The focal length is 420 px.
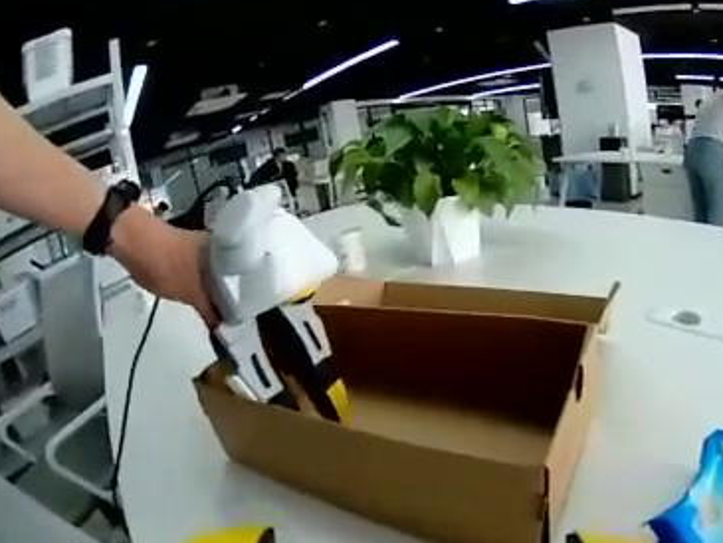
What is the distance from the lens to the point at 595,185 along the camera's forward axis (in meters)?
3.929

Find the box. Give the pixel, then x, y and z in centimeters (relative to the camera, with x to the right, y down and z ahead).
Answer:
[420,464], at (3.0, 10.2, 20.3)

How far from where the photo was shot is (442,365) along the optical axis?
1.194 ft

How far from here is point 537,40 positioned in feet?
17.019

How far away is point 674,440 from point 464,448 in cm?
17.2

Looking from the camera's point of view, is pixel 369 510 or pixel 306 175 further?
pixel 306 175

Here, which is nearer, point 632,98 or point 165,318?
point 165,318

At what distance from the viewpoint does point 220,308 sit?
0.266 meters

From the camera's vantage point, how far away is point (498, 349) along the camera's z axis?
0.322 m

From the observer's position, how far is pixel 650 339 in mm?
376

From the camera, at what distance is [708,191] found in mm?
1922

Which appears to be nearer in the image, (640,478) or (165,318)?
(640,478)

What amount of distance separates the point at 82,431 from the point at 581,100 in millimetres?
6050

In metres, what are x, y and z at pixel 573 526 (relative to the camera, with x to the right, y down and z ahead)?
(0.130, 0.156, 0.200)

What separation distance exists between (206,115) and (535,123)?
490.9cm

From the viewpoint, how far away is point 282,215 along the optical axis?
0.833ft

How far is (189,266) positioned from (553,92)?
6549 millimetres

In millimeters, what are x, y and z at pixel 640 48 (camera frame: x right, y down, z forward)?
(3843, -3527, 4506)
